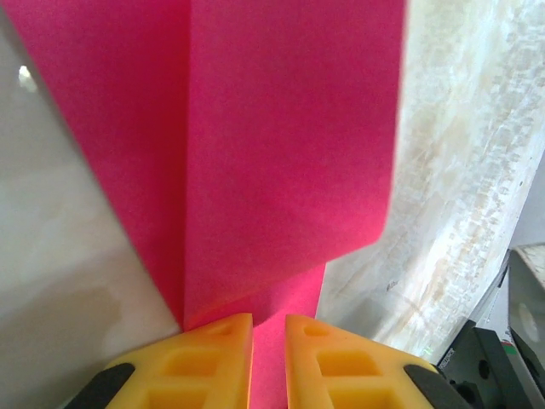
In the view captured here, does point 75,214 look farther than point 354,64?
No

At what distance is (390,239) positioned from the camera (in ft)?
0.505

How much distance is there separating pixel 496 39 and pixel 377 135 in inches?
4.57

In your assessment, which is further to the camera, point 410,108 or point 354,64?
point 410,108

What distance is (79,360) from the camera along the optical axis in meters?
0.063

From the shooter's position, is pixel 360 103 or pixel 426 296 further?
pixel 426 296

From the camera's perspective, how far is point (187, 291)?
73 millimetres

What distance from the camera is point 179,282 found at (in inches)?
2.80

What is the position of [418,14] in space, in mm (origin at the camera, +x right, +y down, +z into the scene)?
(49, -63, 108)

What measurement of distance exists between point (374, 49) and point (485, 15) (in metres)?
0.097

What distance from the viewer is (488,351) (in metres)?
0.114

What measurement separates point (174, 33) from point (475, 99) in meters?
0.179

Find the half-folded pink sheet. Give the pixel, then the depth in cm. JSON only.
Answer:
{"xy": [289, 153], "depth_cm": 8.1}

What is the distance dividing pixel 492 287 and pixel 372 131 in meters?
0.551

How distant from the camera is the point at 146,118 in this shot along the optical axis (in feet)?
0.179

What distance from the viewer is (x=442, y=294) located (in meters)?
0.278

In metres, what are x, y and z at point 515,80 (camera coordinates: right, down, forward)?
(0.167, -0.085, 0.223)

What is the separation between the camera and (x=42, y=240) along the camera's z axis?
5.2 centimetres
